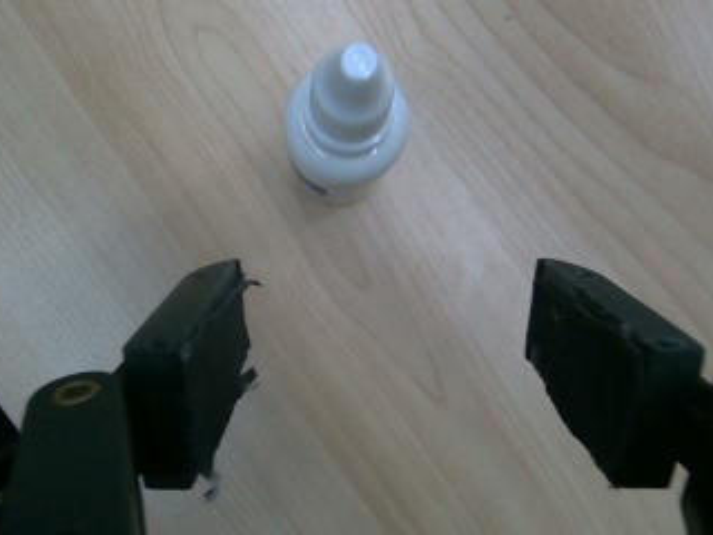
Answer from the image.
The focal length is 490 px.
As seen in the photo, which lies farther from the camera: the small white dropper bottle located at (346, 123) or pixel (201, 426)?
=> Comparing pixel (201, 426) and the small white dropper bottle located at (346, 123), the more distant object is the small white dropper bottle located at (346, 123).
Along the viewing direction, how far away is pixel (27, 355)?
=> The distance from the camera to pixel (27, 355) is 15.8 centimetres.
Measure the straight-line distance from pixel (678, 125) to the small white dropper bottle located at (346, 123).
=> The straight-line distance between pixel (678, 125) and the small white dropper bottle located at (346, 123) is 14.2 centimetres.
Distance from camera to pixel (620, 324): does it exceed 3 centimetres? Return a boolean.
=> true
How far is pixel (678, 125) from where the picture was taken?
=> In this image, the depth of pixel (678, 125) is roughly 17.3 centimetres.
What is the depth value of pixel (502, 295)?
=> The estimated depth of pixel (502, 295) from the camera is 16.9 centimetres.
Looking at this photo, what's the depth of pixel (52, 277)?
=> In this image, the depth of pixel (52, 277) is roughly 15.8 centimetres.
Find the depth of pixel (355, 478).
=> Pixel (355, 478) is at a depth of 16.7 centimetres.
